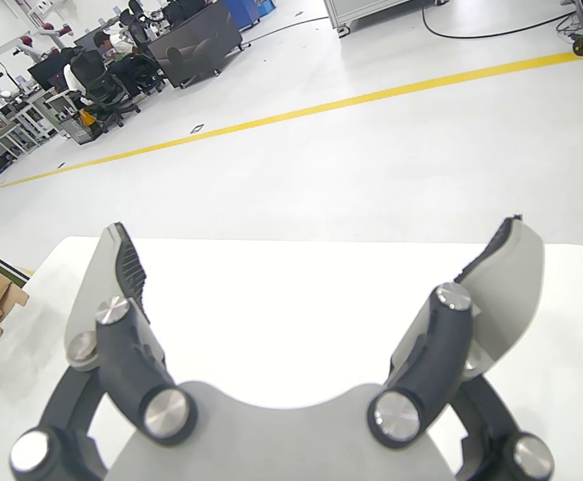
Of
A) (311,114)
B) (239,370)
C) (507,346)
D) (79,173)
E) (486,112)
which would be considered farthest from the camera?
(79,173)

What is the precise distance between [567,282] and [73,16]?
18.273 ft

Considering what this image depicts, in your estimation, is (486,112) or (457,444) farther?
(486,112)

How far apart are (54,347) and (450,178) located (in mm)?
1220

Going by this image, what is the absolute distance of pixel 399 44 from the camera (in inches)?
74.99

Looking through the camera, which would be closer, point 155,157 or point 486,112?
point 486,112

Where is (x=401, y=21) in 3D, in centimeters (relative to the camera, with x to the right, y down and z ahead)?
(86.6, -171.6, 213.4)

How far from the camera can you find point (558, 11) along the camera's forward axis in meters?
1.426

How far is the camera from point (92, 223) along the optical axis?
167.6 centimetres

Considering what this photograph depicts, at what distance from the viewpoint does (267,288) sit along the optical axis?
15.31 inches

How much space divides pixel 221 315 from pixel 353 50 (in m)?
2.318

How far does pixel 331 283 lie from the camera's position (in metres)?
0.351

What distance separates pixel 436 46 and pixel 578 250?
200.5 centimetres

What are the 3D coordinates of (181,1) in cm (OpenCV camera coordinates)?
(-79.5, -169.6, 194.8)

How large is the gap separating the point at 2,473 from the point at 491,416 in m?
0.609

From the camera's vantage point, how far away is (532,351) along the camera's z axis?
231 mm

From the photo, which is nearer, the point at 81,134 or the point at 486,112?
the point at 486,112

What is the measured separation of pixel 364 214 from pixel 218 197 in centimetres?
74.8

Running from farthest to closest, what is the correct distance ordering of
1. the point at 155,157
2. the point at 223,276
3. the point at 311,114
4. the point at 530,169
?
the point at 155,157 > the point at 311,114 > the point at 530,169 > the point at 223,276

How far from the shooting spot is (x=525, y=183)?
3.142 feet

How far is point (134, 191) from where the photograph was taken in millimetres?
1770

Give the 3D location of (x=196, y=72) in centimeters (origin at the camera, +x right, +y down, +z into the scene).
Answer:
(-75.4, -130.9, 224.4)

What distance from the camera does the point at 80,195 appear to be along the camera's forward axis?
195.6cm
